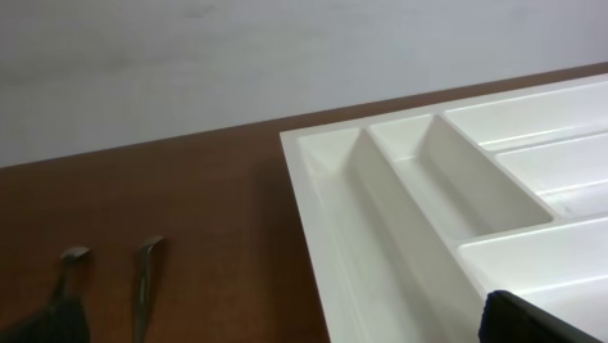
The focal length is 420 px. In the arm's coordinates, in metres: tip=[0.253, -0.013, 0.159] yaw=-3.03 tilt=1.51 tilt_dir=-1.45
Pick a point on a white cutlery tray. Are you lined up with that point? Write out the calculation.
White cutlery tray: at (518, 192)
Spot straight below the gripper: below the picture
Offset right in the picture: about 0.163 m
Offset up in the picture: about 0.203 m
Picture right, in the arm's axes = (cos(yaw), sin(yaw)) = (cos(-3.03), sin(-3.03)) = (-0.994, -0.111)
Picture up, in the arm's axes = (-sin(yaw), cos(yaw)) = (0.111, -0.994)
Move = offset right * picture right + offset up * picture up = 0.163 * (-0.994, -0.111) + 0.203 * (0.111, -0.994) = (-0.139, -0.220) m
Goal = tip + move = (0.253, -0.013) + (-0.139, -0.220) = (0.114, -0.233) m
Distance to move = sqrt((-0.139)^2 + (-0.220)^2) = 0.260 m
Lined up (within 0.02 m)? 0.260 >= 0.02, so no
